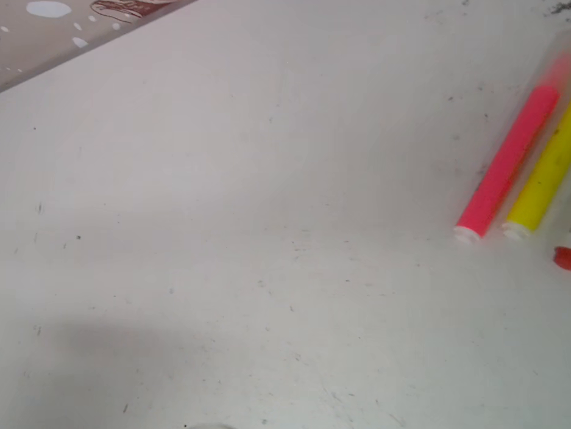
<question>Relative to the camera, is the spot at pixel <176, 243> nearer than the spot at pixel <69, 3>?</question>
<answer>Yes.</answer>
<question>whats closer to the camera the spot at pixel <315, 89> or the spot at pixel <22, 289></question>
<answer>The spot at pixel <315, 89>.</answer>
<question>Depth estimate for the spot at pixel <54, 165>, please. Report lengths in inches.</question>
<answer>19.6 inches.</answer>
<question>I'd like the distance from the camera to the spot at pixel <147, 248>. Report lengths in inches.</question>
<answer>15.4 inches.</answer>
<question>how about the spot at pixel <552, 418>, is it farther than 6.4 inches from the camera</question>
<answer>Yes.</answer>
